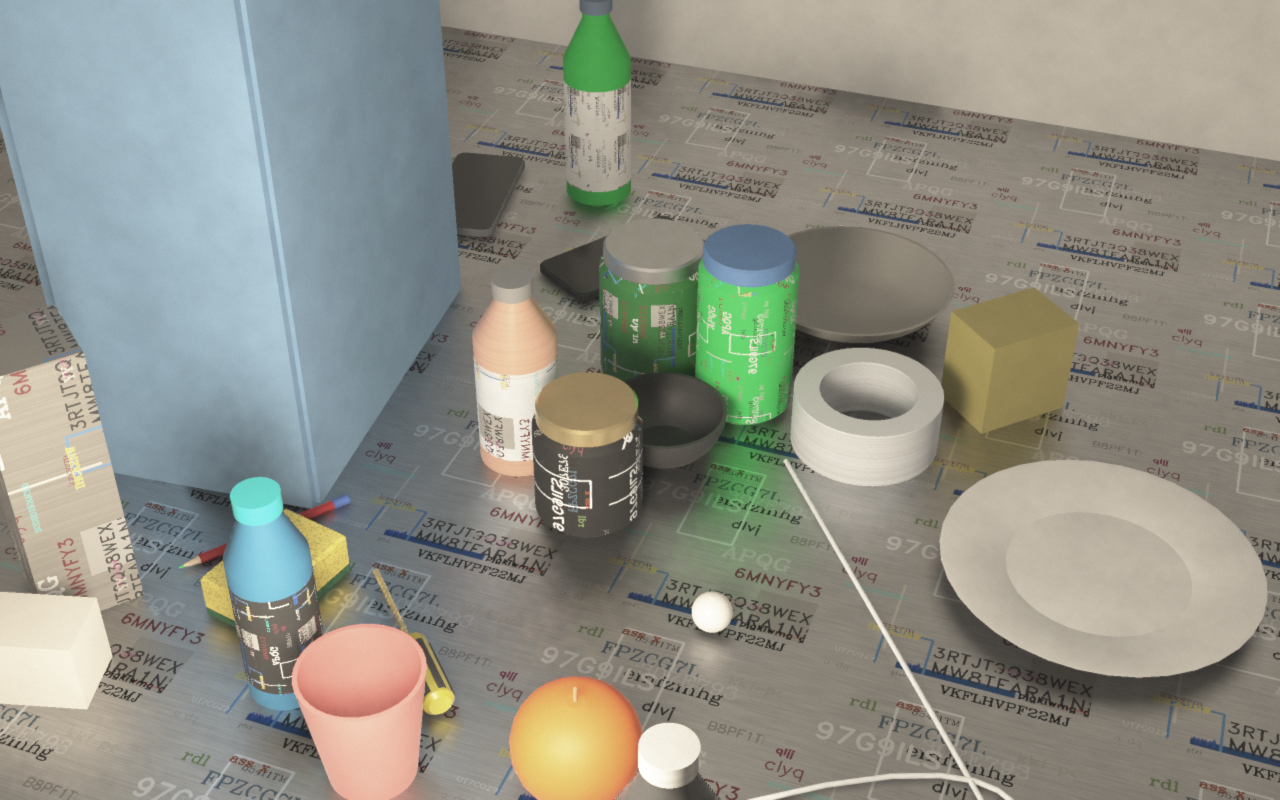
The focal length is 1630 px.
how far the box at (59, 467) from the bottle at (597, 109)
65.6 cm
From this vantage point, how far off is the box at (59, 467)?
105.8 cm
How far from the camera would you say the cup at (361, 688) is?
102.4 cm
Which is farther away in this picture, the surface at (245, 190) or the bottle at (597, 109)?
the bottle at (597, 109)
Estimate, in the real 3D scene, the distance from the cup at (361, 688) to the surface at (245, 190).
33.1 cm
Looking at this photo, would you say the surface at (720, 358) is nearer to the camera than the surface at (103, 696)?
no
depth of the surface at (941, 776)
101.7 cm
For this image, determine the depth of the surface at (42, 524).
107.3 cm
